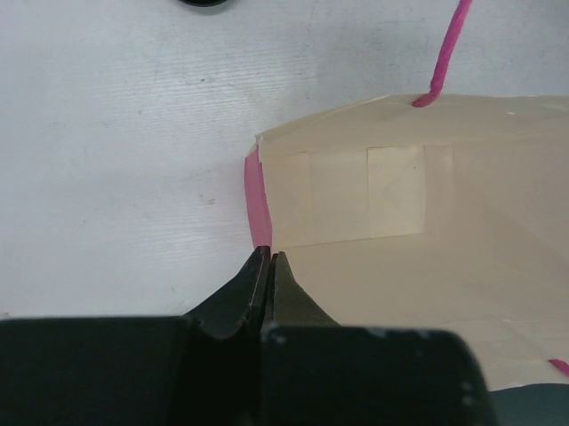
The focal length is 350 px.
> Tell me the distance between the camera and the bag at (400, 231). Report lengths in metres.
0.415 m
> Tell me the distance between the camera and the spot at pixel (102, 240). Report lengths in metres.
0.396 m
> Tell me the distance between the camera and the spot at pixel (129, 399). Report lengths in metres.
0.029 m
> Tell me the distance between the camera and the spot at pixel (493, 15). Report lengths in metres.
0.379 m
> Tell me the distance between the camera and the spot at pixel (358, 253). Report lengths in metres.
0.401 m
